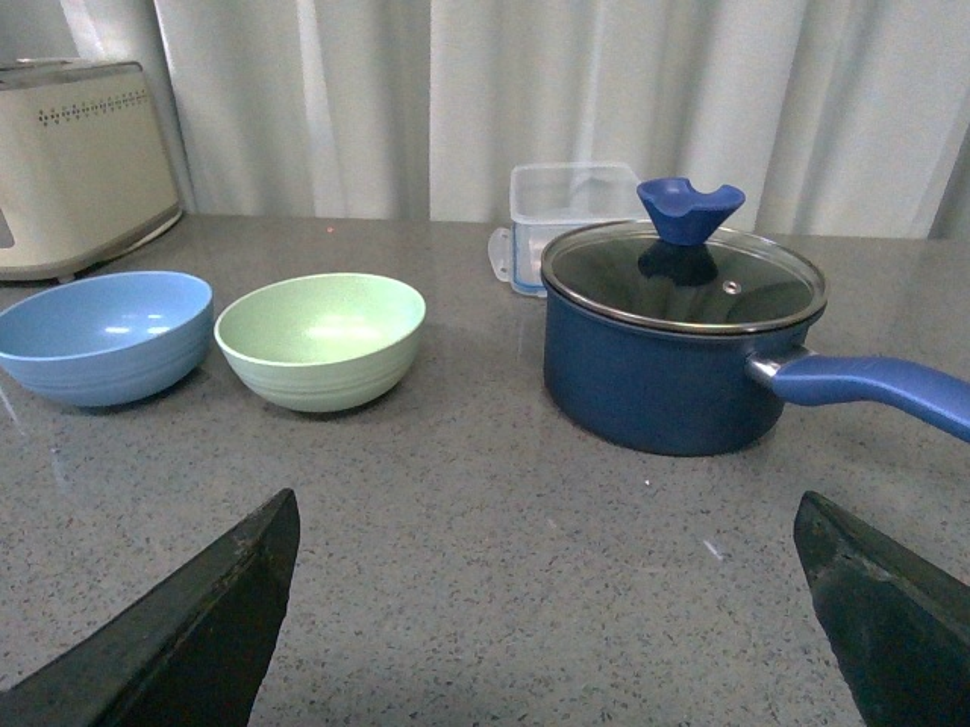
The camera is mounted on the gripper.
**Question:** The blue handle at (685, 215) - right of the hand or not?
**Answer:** yes

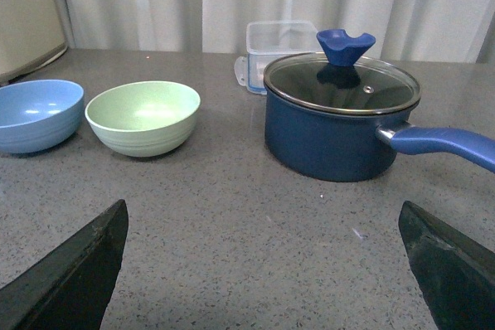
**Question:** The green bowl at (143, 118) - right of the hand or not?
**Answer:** no

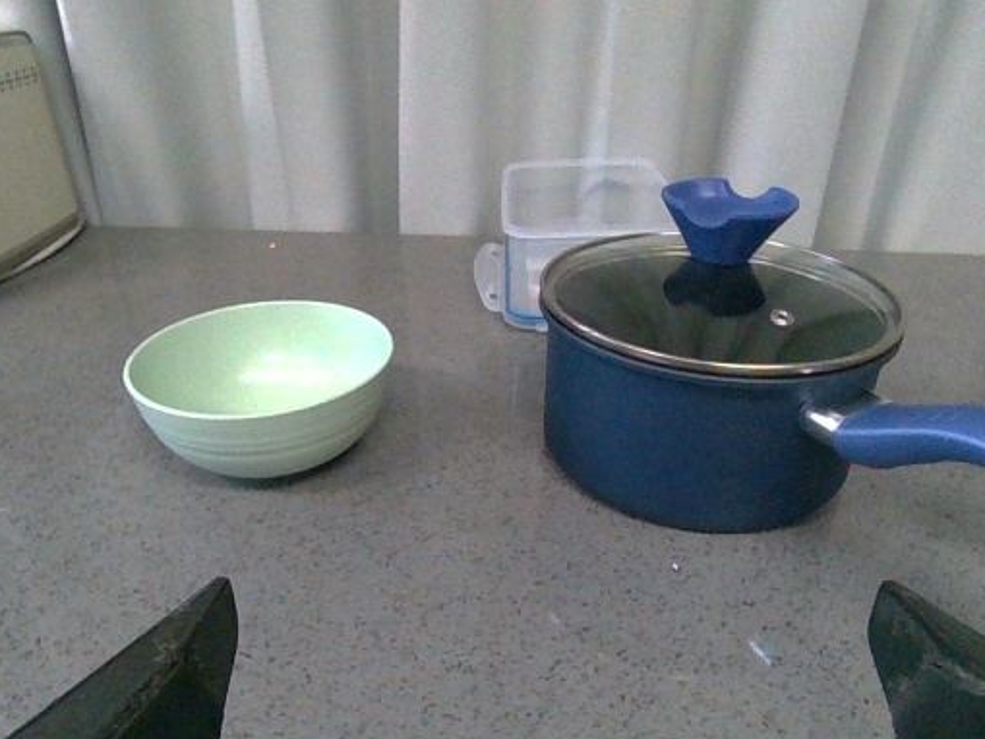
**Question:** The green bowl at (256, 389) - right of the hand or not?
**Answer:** no

